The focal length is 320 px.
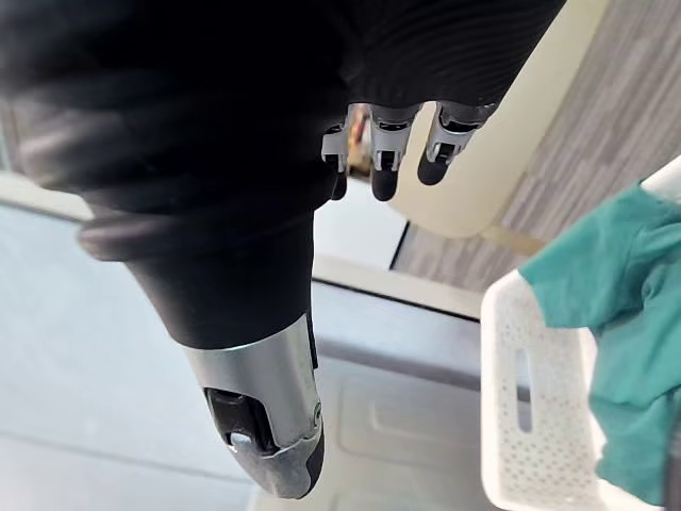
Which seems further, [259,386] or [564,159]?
[564,159]

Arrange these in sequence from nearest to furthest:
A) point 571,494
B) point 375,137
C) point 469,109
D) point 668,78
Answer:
point 469,109 → point 375,137 → point 571,494 → point 668,78

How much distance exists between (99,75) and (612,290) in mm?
393

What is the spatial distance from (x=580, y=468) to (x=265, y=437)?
0.391 metres

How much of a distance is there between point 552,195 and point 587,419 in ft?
3.366

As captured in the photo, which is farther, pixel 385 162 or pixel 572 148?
pixel 572 148

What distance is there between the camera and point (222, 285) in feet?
0.186

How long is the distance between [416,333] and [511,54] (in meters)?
0.516

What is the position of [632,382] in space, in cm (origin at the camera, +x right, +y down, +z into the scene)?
(27.1, 10.4, 28.6)

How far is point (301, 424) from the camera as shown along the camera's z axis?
3.23 inches

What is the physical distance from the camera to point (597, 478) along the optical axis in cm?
30.7

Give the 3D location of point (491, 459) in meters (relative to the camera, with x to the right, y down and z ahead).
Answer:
(0.155, 0.185, 0.311)

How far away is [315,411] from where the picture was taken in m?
0.086

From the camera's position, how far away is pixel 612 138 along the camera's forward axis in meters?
0.923

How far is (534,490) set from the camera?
11.85 inches

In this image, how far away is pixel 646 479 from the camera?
25.6 centimetres

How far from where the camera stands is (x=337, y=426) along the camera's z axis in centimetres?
43.7

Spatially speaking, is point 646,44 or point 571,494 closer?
point 571,494

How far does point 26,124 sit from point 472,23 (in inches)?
3.01

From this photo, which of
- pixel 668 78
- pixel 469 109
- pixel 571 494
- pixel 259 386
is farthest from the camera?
pixel 668 78

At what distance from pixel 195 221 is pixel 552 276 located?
0.390m

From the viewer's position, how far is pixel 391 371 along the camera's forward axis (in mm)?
578

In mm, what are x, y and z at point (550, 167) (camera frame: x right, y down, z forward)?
(793, -360, 1164)
